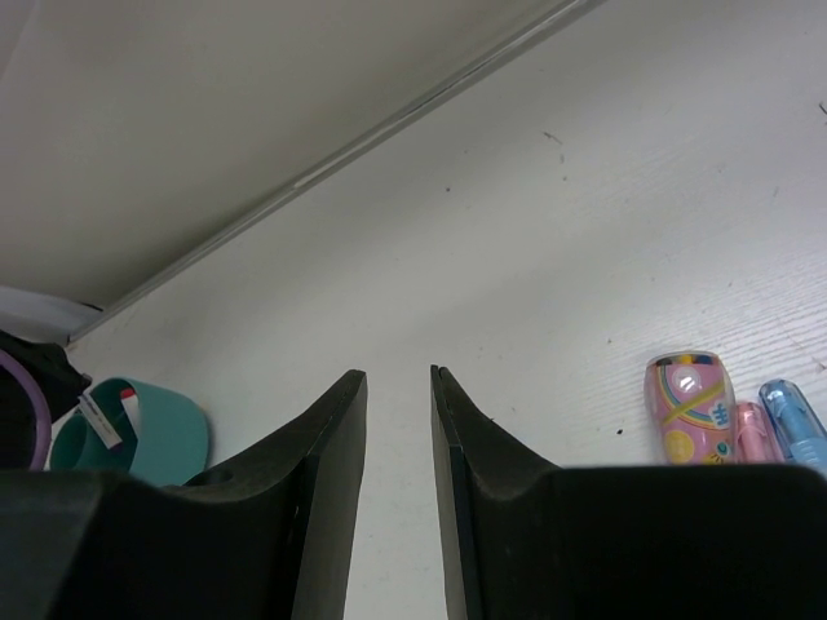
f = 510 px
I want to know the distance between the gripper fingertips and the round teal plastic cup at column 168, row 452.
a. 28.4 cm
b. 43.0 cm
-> b
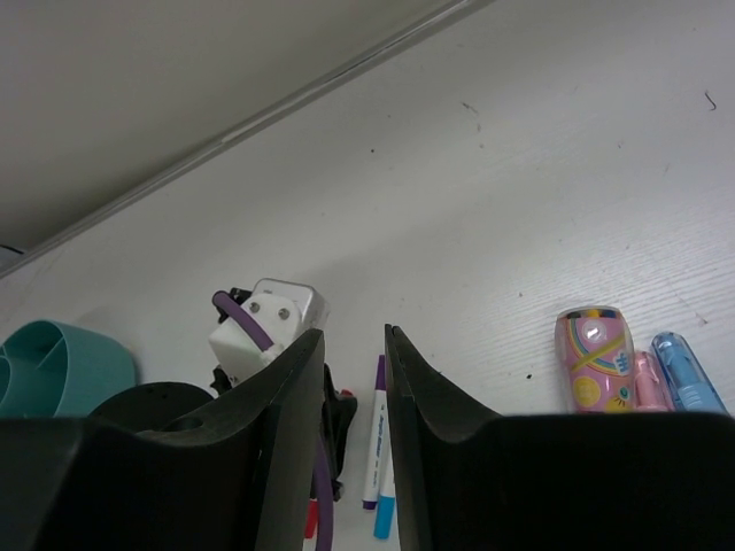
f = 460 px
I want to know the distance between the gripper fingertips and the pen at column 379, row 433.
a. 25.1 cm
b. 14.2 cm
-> a
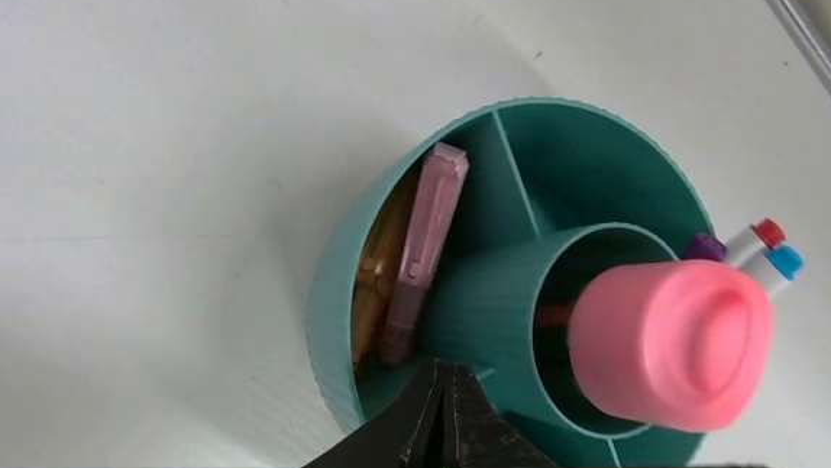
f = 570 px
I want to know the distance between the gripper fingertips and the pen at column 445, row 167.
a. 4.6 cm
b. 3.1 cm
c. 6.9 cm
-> c
